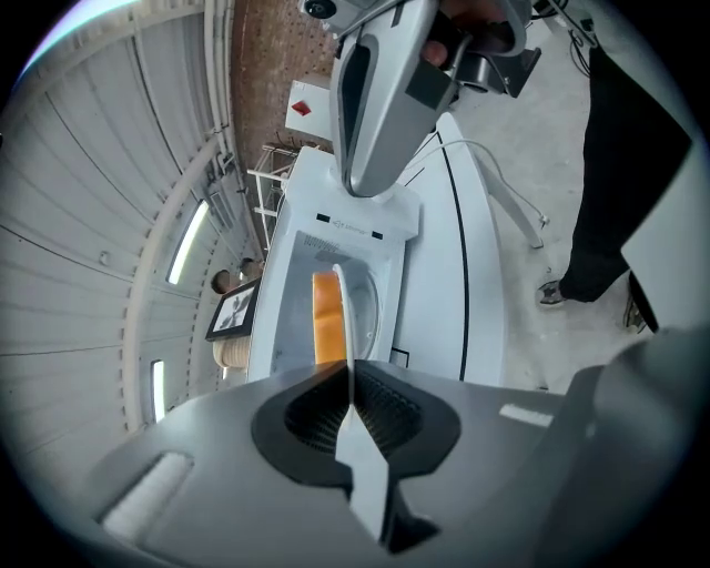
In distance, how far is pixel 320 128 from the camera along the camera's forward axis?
1.32 metres

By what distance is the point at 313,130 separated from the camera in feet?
4.41

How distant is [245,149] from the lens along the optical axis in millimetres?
1989

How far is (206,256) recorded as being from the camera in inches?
108.34

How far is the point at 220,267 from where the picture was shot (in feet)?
11.37
